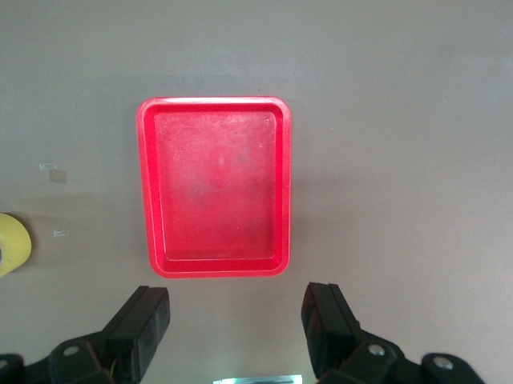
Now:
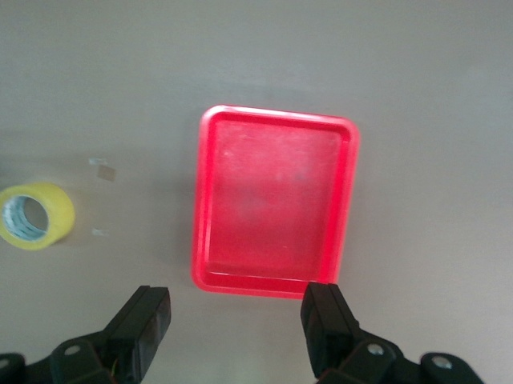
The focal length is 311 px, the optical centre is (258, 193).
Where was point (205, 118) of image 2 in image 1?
[141, 113]
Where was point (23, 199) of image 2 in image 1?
out of view
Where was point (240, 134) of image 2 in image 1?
[178, 125]
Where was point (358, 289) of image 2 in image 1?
[315, 260]
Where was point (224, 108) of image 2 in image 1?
[158, 100]
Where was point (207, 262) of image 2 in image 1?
[165, 250]
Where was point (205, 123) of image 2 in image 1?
[142, 117]
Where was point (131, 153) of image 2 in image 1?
[78, 154]
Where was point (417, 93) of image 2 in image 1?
[344, 63]
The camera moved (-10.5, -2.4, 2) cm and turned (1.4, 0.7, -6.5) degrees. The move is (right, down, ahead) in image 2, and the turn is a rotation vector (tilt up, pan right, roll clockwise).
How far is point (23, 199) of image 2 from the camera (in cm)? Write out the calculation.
Match in image 1: out of view, so can't triangulate
Estimated depth ≈ 54.5 cm
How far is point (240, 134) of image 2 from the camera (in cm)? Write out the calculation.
Match in image 1: (178, 125)
Lens distortion: small
Corrected for the turn = (178, 125) rotated by (-1.4, -0.7, 6.5) degrees = (182, 124)
Parallax in x = 182 - 240 = -58 px
Pixels from centre = 182 - 258 = -76 px
Depth = (focal length · move right - pixels from centre · move ahead) / parallax = (311 · (-10.5) - (-76) · 2) / (-58) = (-3265.5 - (-152)) / (-58) = -3113.5 / (-58) = 53.7 cm
